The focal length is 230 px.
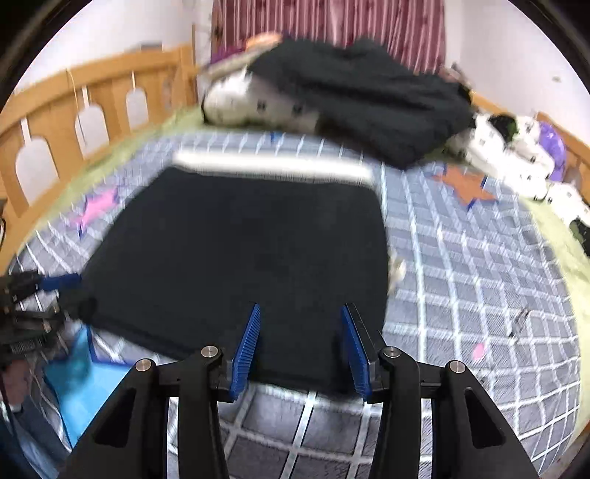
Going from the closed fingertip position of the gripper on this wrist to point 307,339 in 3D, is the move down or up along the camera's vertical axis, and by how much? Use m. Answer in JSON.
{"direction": "down", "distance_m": 0.023}

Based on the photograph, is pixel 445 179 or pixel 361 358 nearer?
pixel 361 358

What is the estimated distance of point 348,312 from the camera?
110 millimetres

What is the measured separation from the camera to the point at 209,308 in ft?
0.511

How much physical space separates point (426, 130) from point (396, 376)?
0.470 metres

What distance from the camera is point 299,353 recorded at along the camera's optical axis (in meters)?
0.139

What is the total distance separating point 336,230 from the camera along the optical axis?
0.198 metres

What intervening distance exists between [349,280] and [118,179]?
0.556 metres

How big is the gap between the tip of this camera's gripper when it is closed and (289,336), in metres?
0.028

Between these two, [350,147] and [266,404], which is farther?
[350,147]

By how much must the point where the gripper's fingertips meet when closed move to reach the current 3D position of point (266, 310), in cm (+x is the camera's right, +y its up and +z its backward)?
(-2.4, -0.6, -2.9)

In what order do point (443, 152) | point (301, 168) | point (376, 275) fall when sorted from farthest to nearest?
point (443, 152), point (301, 168), point (376, 275)

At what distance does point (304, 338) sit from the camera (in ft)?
0.477

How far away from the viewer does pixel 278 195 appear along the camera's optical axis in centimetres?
22.9

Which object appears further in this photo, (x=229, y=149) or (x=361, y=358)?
(x=229, y=149)

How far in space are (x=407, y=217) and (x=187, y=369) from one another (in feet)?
1.025

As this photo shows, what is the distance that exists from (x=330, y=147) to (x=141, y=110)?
82.8 cm

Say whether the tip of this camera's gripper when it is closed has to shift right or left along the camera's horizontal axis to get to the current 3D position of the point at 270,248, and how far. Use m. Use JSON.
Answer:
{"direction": "left", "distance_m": 0.025}

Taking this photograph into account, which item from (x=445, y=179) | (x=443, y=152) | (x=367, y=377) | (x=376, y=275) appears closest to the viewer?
(x=367, y=377)

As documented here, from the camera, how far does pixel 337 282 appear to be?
0.560 feet

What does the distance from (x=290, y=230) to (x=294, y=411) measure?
0.148 m

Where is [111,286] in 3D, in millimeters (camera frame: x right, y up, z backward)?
(-177, -34, -159)

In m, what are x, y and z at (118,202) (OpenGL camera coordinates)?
(-0.345, 0.093, -0.327)

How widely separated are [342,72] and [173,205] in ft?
1.439

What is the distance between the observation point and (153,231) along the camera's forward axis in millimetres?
206

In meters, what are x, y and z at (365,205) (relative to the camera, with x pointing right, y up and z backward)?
(0.066, 0.045, -0.216)

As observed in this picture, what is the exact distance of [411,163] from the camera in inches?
15.44
